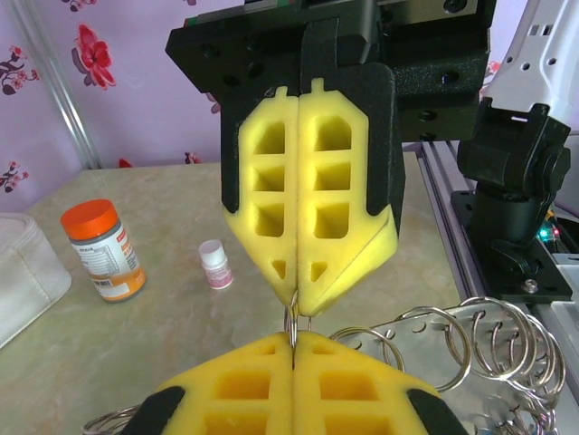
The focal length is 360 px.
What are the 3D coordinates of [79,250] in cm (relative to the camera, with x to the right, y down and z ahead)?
(-21.8, 3.4, 36.5)

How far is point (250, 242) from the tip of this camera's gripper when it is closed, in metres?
0.028

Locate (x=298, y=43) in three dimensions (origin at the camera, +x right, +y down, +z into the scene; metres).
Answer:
(0.003, -0.053, 0.108)

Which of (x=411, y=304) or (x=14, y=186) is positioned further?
(x=14, y=186)

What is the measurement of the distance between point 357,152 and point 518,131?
0.951ft

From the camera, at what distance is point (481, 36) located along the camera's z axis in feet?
0.359

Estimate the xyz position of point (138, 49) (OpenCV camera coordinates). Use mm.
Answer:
(-293, -325, 685)

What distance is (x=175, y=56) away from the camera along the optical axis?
4.81 inches

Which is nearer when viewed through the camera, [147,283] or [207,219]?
[147,283]

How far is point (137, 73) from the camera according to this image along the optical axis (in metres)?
0.711

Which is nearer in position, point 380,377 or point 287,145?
point 380,377

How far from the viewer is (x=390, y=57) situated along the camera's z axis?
0.120m

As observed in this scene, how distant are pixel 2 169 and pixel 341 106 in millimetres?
761

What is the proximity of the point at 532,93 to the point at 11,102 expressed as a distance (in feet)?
2.674

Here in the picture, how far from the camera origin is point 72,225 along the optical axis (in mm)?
349

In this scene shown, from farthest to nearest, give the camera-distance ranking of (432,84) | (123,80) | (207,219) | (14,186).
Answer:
(123,80) → (14,186) → (207,219) → (432,84)

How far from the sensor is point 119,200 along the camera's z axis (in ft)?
2.075

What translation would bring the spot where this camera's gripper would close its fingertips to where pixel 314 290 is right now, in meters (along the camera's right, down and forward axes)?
(0.006, -0.010, 0.003)

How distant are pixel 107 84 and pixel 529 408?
0.838m

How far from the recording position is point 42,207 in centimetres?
65.1

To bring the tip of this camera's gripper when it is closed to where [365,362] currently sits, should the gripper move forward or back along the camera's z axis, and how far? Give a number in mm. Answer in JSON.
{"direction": "back", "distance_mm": 22}

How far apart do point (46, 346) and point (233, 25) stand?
1.281ft

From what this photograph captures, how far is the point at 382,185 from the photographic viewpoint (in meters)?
0.093

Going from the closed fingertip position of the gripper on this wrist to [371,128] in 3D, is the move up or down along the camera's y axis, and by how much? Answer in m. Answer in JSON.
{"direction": "up", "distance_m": 0.053}

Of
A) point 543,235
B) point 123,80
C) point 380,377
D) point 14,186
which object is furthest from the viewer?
point 123,80

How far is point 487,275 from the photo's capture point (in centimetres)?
35.1

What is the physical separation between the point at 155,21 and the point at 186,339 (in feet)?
1.931
